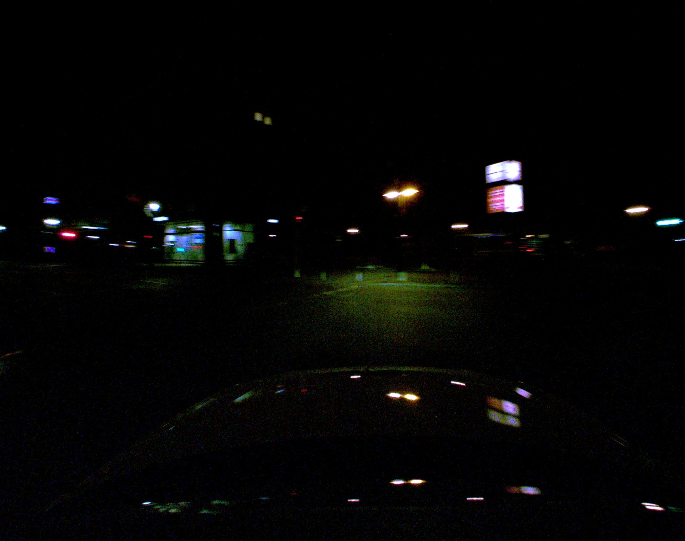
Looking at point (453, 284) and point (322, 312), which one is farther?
point (453, 284)

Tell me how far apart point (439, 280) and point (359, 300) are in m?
3.96

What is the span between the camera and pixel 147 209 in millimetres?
27916

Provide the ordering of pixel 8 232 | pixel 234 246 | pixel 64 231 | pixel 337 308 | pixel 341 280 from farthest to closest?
1. pixel 8 232
2. pixel 64 231
3. pixel 234 246
4. pixel 341 280
5. pixel 337 308

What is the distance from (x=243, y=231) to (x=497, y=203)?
68.3 ft

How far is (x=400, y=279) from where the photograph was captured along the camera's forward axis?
11887 mm

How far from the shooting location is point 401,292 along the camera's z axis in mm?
9597

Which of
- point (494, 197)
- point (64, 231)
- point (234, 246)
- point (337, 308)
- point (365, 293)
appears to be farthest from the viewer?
point (64, 231)

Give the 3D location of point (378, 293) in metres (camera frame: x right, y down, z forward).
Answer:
(1.15, 0.70, 9.63)

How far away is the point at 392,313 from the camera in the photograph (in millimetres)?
6842

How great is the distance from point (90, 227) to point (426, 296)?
39051 mm

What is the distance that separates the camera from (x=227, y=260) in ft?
85.3

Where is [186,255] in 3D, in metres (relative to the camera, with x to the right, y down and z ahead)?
(-14.18, -1.41, 29.84)

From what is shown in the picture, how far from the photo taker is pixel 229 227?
27.9 m

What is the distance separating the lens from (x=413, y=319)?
6.27 metres

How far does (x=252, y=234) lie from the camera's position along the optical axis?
27.8 meters

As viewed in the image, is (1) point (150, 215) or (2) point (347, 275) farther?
(1) point (150, 215)

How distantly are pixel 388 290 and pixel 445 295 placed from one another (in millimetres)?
1983

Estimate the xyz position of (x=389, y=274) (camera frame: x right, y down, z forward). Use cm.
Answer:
(227, 18, 1441)

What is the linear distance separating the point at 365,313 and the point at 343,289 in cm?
360

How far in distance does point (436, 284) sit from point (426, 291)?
1.11 m

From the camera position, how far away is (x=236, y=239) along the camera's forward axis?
26.9 metres

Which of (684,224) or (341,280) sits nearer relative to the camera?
(341,280)
